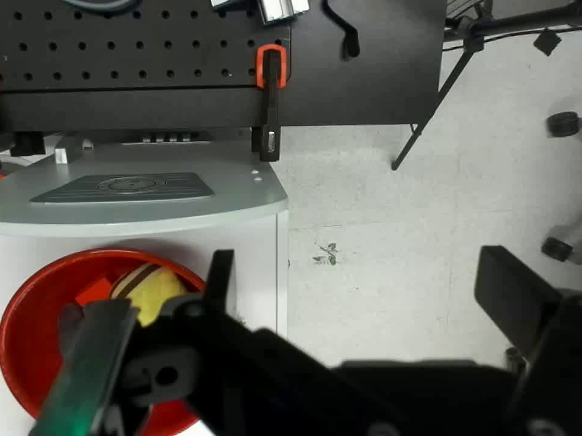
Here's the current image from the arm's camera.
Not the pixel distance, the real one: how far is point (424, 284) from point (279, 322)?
1.05 meters

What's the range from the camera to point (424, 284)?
1.34 meters

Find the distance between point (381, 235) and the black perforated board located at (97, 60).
0.99 meters

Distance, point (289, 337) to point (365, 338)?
0.24 meters

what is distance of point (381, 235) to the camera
1.27 meters

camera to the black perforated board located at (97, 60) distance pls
0.40 meters

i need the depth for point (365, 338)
1.37 meters

